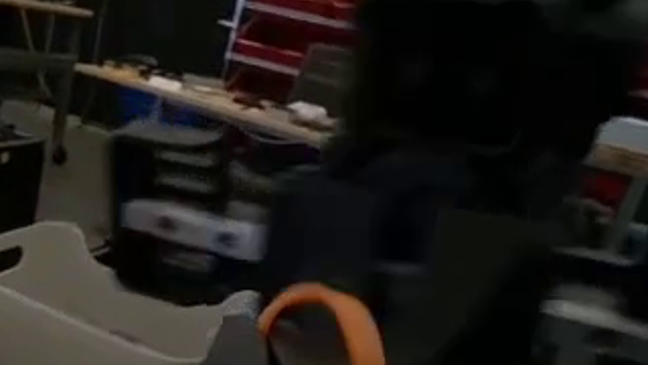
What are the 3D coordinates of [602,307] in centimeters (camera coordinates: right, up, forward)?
(6.9, -3.2, 17.5)

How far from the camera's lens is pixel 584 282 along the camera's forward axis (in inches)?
6.84

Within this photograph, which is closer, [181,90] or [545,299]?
[545,299]

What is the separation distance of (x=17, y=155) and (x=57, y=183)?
1.071m

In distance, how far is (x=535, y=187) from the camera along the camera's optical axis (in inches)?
7.72

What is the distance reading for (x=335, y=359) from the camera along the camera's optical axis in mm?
89

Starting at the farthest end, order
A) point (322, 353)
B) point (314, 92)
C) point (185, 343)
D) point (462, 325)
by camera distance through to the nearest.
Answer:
point (314, 92) → point (185, 343) → point (462, 325) → point (322, 353)

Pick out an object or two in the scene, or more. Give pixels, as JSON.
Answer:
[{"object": "orange band", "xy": [361, 341]}]

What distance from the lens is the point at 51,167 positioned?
355.0cm

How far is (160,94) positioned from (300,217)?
2.798m

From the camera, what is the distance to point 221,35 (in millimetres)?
3708

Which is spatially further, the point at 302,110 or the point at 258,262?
the point at 302,110

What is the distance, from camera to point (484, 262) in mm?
160

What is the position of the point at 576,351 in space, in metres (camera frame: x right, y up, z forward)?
(0.063, -0.044, 0.177)

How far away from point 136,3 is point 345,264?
13.091 feet

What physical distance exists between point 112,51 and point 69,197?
1.157 meters

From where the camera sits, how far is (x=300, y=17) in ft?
10.492

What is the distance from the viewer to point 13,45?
11.674ft
